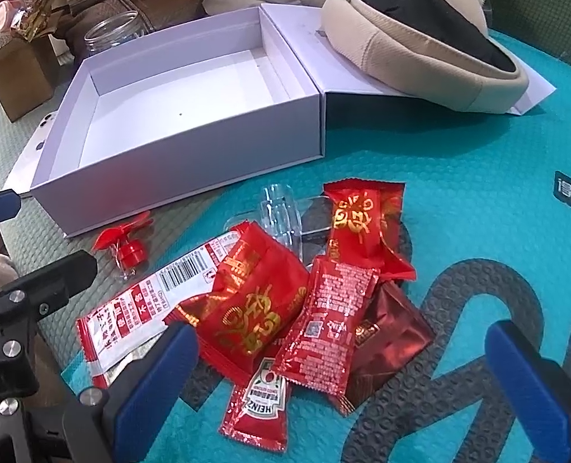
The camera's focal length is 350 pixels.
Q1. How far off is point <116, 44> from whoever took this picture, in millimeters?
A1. Around 327 mm.

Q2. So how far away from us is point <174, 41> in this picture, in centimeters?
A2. Around 34.5 cm.

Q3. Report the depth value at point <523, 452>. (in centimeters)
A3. Around 12.6 cm.

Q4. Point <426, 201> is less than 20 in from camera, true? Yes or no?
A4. Yes.

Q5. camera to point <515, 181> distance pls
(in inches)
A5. Around 8.9 in.

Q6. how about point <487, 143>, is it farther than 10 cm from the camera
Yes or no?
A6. Yes.

